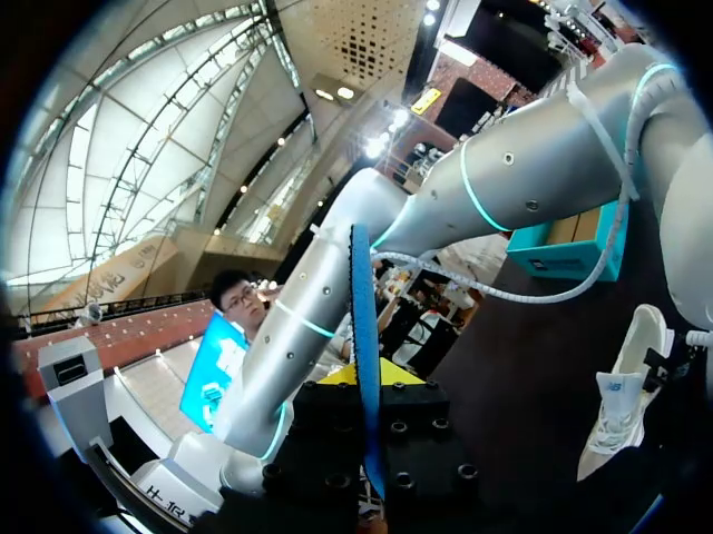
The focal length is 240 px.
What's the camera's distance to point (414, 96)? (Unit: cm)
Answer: Around 493.6 cm.
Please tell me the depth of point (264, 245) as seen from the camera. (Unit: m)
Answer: Around 6.502 m.
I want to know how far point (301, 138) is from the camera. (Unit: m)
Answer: Around 5.525 m.
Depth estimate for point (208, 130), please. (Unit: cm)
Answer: Around 306.0 cm.
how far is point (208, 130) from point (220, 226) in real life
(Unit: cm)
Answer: Around 244.8 cm.
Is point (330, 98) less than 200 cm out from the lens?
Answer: Nope.
